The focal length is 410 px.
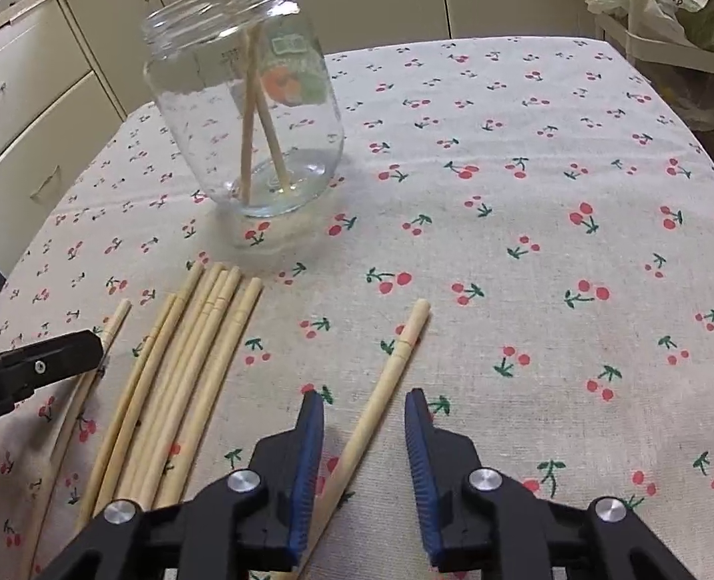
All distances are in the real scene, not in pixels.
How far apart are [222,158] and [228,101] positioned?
0.106 ft

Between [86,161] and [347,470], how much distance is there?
1.406m

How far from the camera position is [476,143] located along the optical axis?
21.2cm

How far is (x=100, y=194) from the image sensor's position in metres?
0.290

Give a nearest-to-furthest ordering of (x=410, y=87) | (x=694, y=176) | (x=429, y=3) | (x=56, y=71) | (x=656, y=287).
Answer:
(x=656, y=287) → (x=694, y=176) → (x=410, y=87) → (x=429, y=3) → (x=56, y=71)

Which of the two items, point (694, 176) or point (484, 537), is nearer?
point (484, 537)

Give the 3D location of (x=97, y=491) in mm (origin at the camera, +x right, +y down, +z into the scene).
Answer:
(-109, 82, 131)

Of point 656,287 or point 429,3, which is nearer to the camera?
point 656,287

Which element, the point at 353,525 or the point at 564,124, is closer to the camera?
the point at 353,525

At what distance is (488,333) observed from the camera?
140mm

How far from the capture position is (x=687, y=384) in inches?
4.10

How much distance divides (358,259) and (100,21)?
1.359 meters

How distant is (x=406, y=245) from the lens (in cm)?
17.7

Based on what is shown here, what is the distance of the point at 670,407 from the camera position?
102 millimetres

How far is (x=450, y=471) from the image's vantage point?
0.076 m

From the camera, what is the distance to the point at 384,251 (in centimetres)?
17.8

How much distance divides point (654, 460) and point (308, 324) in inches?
5.34

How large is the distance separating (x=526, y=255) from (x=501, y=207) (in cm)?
3.0

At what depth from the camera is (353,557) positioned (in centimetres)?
10.2

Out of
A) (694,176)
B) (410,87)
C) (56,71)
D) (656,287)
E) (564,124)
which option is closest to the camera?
(656,287)

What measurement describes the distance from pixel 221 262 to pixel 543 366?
155 mm

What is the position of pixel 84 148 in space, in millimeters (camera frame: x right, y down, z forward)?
(-893, -472, 1074)

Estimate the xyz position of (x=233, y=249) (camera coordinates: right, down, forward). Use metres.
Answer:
(-0.063, -0.021, 0.203)
